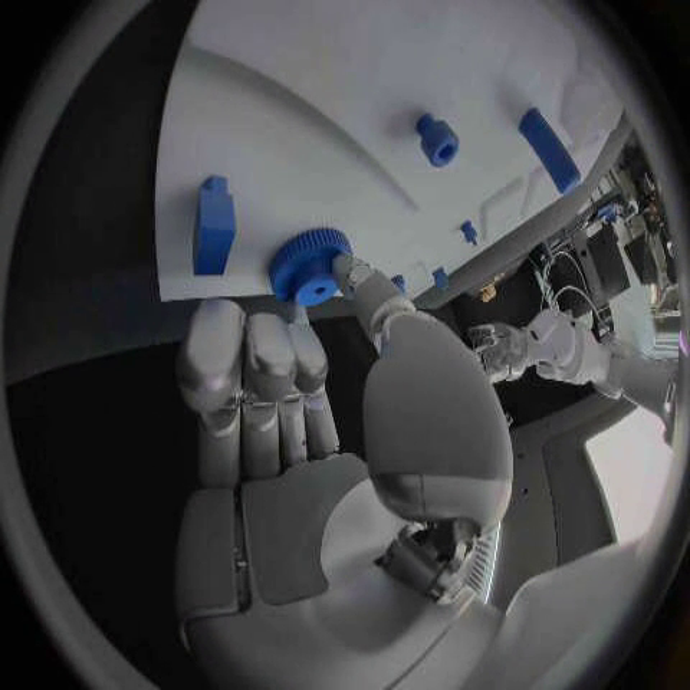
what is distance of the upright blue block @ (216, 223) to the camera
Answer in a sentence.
It's roughly 5.1 cm from the lens.
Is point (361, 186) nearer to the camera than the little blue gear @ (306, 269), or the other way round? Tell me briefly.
Point (361, 186), it seems.
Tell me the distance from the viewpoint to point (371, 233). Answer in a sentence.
I'd say 13.5 cm.
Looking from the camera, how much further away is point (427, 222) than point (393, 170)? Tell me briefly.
Approximately 6.2 cm.
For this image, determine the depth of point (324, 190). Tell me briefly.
Approximately 8.6 cm.
